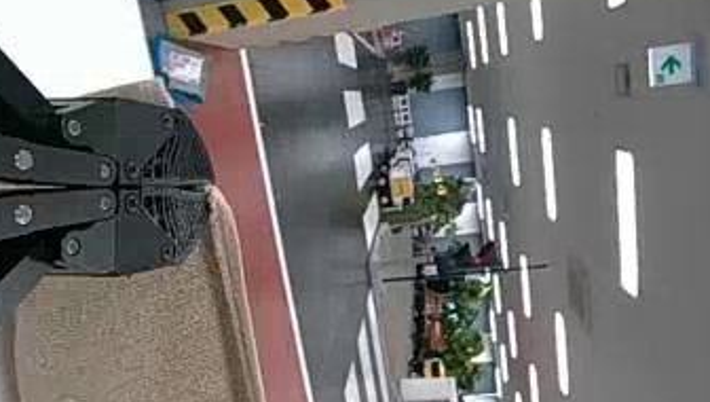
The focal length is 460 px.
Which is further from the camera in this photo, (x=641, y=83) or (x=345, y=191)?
(x=345, y=191)

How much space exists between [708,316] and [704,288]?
0.171 metres

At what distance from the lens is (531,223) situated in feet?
25.441

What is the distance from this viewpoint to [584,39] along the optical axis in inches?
168.87

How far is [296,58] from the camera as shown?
423.5 centimetres

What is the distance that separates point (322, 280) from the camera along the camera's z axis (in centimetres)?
416.9

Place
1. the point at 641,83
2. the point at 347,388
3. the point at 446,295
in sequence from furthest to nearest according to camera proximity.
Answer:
the point at 446,295
the point at 347,388
the point at 641,83

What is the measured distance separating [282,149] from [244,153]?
765 millimetres

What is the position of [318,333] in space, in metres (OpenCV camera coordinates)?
(-0.306, 1.101, 3.868)

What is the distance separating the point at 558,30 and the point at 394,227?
493.9cm

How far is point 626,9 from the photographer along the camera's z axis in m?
3.349

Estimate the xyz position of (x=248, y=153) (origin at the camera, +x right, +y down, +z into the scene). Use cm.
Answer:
(-65.3, -29.4, 281.8)

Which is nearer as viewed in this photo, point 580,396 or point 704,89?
point 704,89

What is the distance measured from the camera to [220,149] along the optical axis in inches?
95.43

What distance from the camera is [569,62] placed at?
4828 millimetres

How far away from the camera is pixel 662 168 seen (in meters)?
3.159

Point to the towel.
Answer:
(144, 356)

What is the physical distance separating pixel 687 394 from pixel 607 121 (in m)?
2.246
